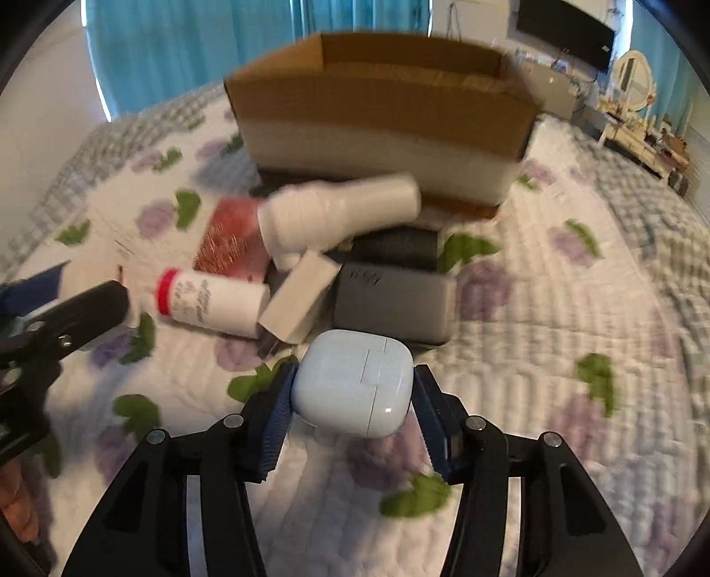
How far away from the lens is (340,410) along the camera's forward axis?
0.09 meters

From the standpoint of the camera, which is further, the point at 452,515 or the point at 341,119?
the point at 341,119

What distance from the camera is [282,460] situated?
12.4 centimetres

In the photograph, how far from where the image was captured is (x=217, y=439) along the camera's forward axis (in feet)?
0.20

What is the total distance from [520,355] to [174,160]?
369 mm

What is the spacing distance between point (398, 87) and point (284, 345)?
6.57 inches

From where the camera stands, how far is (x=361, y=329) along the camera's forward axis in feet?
0.47

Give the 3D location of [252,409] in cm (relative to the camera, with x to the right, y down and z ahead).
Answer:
(-3.2, 3.6, 7.9)

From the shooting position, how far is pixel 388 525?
10.2cm

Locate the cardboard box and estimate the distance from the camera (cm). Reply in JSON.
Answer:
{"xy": [381, 111], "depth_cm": 13.8}

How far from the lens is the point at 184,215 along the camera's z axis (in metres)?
0.20

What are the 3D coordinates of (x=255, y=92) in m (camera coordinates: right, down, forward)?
(-0.069, -0.144, 0.143)

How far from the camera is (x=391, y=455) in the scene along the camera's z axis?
0.12m

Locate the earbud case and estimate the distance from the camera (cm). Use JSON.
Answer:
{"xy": [352, 384], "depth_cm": 9.4}

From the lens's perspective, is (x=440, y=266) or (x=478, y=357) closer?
(x=478, y=357)

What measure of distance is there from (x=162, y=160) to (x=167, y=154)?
0.01 meters

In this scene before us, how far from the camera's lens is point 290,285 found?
5.95 inches

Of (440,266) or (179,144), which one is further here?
(179,144)
